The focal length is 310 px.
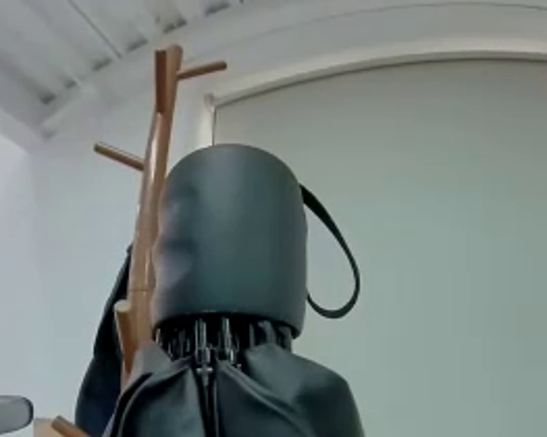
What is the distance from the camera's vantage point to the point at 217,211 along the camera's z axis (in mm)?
106

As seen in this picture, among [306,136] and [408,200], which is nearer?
[408,200]

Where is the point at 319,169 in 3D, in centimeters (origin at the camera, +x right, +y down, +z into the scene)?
(19.2, -20.8, 140.5)

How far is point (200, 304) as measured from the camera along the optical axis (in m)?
0.092

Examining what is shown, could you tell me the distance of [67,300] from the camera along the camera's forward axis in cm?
120.5

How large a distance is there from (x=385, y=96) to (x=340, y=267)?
2.894 ft

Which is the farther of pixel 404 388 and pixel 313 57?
pixel 313 57

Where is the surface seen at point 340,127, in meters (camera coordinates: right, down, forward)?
(0.296, -0.409, 1.495)

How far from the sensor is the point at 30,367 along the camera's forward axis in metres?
1.091

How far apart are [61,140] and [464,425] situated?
2.563m

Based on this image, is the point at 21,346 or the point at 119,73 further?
the point at 119,73

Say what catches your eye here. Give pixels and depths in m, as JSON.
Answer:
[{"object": "stand", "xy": [157, 140], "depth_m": 0.468}]

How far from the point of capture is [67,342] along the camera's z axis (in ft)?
3.589

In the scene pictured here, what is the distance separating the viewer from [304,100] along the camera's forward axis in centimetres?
165.4

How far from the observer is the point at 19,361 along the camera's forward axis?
1129 mm

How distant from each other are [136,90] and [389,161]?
1.479m

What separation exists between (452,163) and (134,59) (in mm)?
1746

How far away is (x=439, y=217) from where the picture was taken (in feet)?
3.773
